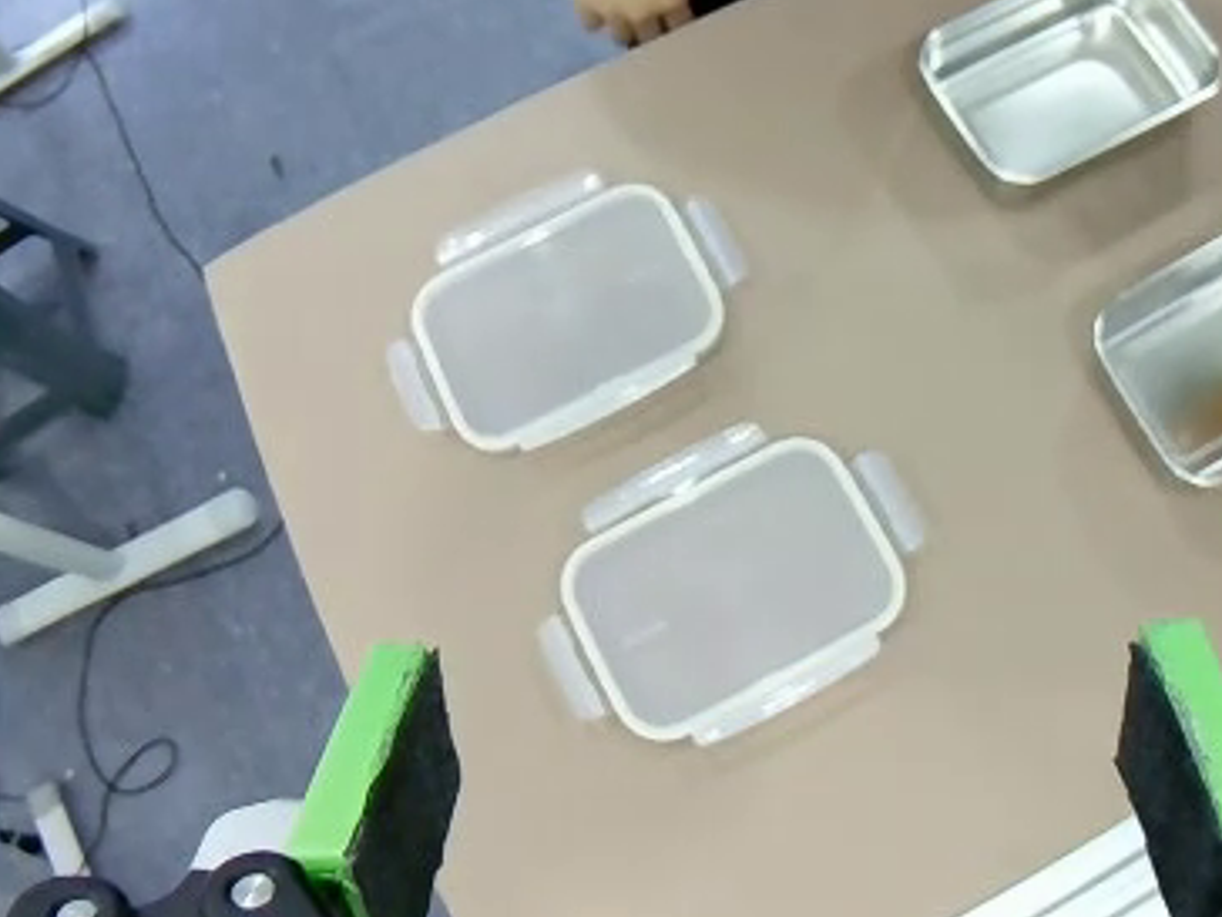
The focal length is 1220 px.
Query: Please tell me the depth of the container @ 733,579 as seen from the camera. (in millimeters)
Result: Maybe 713 mm.
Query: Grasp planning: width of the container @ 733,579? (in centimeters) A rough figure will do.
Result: Close to 17 cm.
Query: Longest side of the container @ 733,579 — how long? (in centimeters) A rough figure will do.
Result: It's about 24 cm long.
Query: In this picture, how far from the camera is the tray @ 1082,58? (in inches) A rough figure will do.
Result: Roughly 33 in from the viewpoint.
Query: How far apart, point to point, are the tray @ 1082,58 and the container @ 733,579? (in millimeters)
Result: 431 mm or so.
